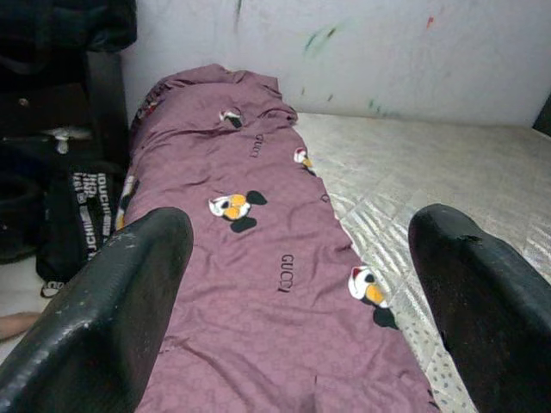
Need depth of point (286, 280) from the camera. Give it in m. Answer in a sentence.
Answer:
Looking through the camera, point (286, 280) is about 0.609 m away.
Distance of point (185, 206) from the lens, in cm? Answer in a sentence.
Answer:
The camera is separated from point (185, 206) by 75.7 cm.
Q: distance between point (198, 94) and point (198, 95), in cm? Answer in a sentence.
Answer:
Measured point to point, point (198, 94) and point (198, 95) are 0.6 cm apart.
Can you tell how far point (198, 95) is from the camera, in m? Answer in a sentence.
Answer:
Along the camera's viewing axis, point (198, 95) is 1.123 m out.
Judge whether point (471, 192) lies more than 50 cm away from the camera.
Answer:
yes
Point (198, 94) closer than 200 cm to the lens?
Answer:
yes
